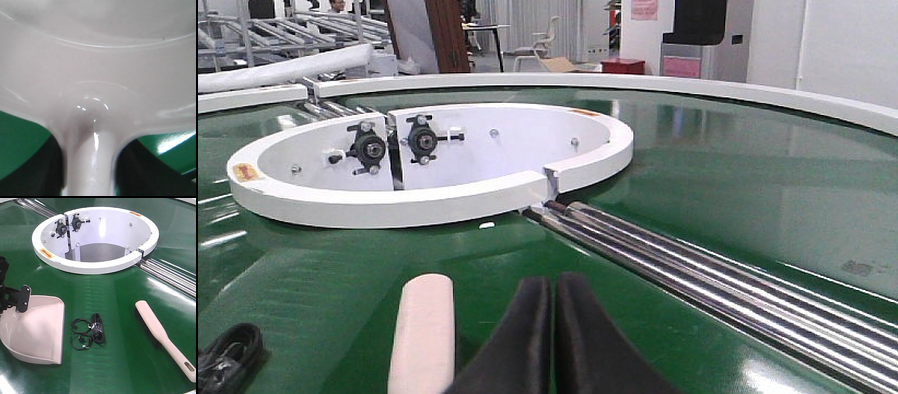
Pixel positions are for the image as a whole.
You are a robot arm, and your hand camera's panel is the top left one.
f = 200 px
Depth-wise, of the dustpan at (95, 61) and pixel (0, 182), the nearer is pixel (0, 182).
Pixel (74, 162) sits 80 mm from the camera.
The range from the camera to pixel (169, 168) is 76 mm.
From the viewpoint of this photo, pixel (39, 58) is 123 mm away.
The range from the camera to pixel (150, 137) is 195 mm.
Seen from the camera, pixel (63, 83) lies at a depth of 118 mm.
